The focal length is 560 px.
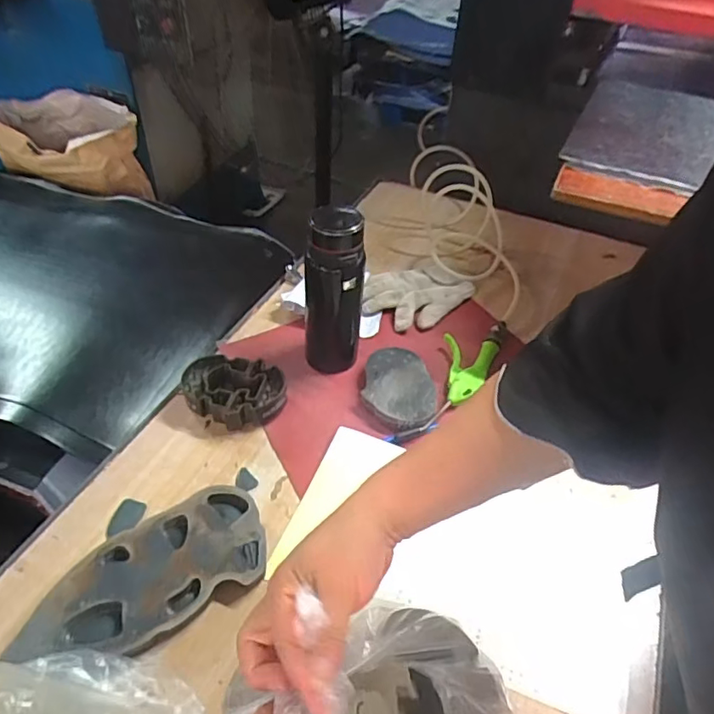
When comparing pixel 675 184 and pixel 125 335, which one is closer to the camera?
pixel 675 184

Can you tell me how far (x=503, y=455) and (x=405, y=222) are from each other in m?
0.773

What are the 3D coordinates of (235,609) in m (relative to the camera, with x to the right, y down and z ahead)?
(-0.117, 0.244, 0.538)

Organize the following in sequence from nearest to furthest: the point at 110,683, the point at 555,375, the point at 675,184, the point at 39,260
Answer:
the point at 555,375, the point at 110,683, the point at 675,184, the point at 39,260

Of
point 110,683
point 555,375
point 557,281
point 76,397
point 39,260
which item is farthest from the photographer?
point 39,260

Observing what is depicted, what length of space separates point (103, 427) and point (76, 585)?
368 millimetres

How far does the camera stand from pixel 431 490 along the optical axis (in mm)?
377

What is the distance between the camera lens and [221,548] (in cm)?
55.6

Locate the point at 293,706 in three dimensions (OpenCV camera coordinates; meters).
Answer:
(-0.037, 0.202, 0.321)

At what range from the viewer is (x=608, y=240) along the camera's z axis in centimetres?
105.8

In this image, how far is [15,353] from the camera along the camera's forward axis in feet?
3.044

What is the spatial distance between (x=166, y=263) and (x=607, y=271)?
86.0 cm

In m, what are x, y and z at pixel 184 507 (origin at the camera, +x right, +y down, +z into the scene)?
(-0.184, 0.160, 0.593)

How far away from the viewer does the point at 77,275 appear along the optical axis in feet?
3.581

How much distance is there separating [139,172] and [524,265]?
4.223 feet

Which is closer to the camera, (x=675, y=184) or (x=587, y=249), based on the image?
(x=675, y=184)

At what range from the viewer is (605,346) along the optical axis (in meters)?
0.356

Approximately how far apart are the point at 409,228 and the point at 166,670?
825mm

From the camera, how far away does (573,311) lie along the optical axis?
39.6cm

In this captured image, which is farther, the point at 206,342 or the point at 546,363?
the point at 206,342

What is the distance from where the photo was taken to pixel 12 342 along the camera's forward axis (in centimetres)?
94.8

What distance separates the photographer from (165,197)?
221.6cm

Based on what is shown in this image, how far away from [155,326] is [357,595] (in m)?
0.810
